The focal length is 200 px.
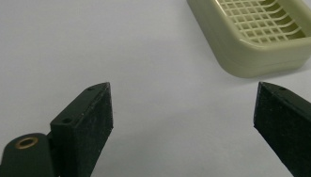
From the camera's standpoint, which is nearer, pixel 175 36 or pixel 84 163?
pixel 84 163

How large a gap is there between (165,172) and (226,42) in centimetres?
10.6

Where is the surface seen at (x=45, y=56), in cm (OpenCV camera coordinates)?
(-8.9, -2.6, 16.7)

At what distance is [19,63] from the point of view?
0.530 ft

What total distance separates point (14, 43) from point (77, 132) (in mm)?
149

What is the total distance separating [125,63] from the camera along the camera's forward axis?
16.7 cm

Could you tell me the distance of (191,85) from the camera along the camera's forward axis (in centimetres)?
16.0

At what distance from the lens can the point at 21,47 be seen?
0.170 m

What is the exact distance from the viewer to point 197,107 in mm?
150

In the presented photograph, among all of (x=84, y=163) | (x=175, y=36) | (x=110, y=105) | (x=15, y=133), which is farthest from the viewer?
(x=175, y=36)

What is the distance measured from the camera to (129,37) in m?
0.183

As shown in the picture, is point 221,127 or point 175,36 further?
point 175,36

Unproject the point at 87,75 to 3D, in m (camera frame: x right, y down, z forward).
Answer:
(-0.052, -0.010, 0.159)

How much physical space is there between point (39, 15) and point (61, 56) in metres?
0.058

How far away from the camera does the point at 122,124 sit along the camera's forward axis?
140mm

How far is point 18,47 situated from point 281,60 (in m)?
0.214

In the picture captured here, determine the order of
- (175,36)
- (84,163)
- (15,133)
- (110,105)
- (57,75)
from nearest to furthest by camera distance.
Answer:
(84,163)
(110,105)
(15,133)
(57,75)
(175,36)

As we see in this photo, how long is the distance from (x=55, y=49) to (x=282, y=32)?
0.648 ft

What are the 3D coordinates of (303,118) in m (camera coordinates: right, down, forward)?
(0.051, 0.010, 0.068)

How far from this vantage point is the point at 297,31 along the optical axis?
173mm

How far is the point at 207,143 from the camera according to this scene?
0.136 meters

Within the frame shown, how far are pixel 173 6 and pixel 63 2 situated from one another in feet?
0.364
